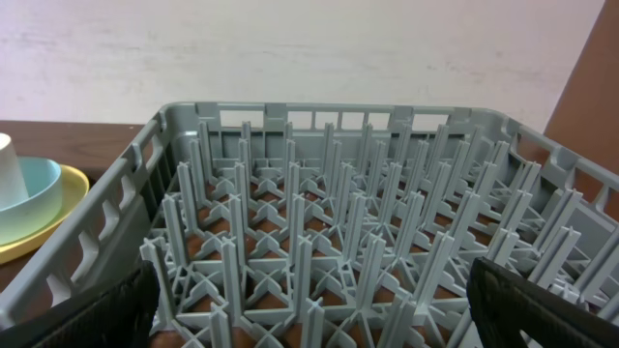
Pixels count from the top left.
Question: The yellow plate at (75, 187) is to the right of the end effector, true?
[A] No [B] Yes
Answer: A

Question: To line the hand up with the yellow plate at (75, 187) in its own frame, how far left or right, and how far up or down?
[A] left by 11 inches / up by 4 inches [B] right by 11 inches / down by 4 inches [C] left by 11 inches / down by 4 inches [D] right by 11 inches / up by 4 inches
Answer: C

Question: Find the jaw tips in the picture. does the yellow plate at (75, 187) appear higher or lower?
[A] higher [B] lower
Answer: A

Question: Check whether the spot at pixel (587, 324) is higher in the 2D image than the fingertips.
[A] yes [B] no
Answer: B

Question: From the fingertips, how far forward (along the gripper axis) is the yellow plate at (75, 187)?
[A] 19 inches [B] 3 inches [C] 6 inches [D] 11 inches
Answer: D

